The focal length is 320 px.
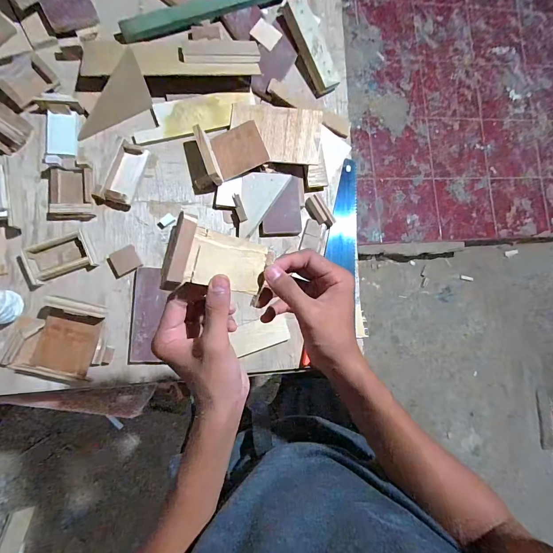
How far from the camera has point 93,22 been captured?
0.697 metres

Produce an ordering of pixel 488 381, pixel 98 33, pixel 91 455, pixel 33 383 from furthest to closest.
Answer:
pixel 488 381 > pixel 91 455 > pixel 98 33 > pixel 33 383

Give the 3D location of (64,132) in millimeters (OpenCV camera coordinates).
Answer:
(-446, -302, 668)

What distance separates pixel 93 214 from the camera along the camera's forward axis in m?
0.665

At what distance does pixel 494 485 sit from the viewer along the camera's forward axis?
1.530 m

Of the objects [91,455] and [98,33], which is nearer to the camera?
[98,33]

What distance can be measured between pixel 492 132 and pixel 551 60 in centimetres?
62.7

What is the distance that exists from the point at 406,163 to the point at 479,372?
3.548 feet

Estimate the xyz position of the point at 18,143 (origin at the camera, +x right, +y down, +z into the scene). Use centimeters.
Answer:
(-52.4, -26.9, 64.6)

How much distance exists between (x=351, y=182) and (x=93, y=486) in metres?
1.519

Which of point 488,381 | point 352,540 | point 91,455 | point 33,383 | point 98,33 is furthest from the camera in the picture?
point 488,381

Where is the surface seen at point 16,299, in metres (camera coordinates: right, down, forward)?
(-0.499, 0.045, 0.610)

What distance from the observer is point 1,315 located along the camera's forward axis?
1.882 ft

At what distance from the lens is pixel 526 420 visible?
158.2cm

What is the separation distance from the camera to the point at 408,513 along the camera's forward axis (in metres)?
0.313

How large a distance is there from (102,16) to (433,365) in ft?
5.631

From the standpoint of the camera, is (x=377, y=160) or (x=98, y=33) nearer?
(x=98, y=33)

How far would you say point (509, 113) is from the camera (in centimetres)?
167.9

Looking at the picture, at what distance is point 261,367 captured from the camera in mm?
714

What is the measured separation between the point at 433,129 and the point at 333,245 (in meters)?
1.209

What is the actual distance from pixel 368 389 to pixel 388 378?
4.360ft

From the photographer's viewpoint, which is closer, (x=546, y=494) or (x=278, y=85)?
(x=278, y=85)

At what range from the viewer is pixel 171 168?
2.337 ft
